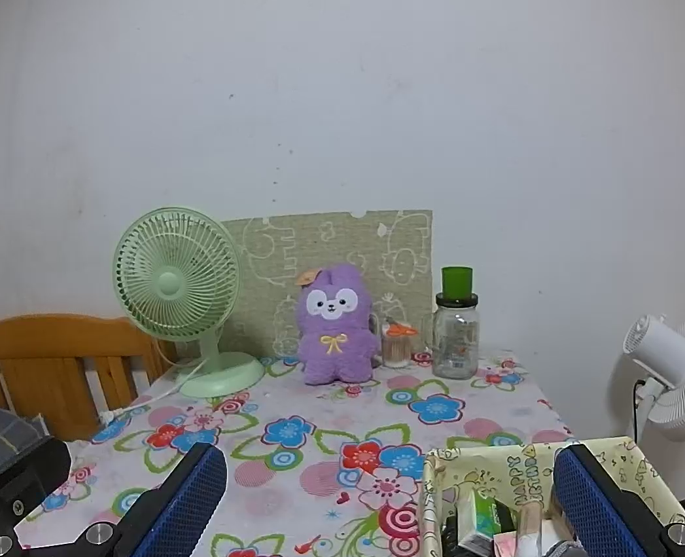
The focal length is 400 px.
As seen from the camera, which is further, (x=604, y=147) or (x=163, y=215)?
(x=604, y=147)

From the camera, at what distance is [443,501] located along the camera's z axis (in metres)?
0.310

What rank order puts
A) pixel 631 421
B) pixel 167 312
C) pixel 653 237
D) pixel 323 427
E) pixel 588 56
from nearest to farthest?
1. pixel 323 427
2. pixel 167 312
3. pixel 588 56
4. pixel 653 237
5. pixel 631 421

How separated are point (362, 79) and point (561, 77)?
1.347 ft

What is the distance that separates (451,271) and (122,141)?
75.7cm

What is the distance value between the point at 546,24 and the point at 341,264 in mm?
683

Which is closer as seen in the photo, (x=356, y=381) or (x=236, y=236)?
(x=356, y=381)

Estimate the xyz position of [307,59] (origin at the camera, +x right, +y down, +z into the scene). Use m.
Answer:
(-0.079, -0.441, 0.723)

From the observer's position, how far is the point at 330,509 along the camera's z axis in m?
0.376

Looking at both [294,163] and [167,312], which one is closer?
[167,312]

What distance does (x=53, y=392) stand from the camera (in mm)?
875

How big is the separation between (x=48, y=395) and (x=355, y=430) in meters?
0.925

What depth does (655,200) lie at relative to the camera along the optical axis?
0.697 m

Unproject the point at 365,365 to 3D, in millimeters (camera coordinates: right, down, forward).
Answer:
(39, 151, 688)

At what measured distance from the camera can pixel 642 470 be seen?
9.43 inches

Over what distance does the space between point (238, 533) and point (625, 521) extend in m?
0.391

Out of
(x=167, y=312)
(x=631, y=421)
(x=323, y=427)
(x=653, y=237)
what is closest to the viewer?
(x=323, y=427)

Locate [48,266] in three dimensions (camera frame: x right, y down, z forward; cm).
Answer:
(-76.6, -6.0, 84.6)

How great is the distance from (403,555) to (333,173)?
656mm

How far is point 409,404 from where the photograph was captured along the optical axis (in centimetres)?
59.3

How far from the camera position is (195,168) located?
78.4cm

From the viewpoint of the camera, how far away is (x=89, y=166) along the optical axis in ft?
2.605

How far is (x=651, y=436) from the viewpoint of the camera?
79.8cm
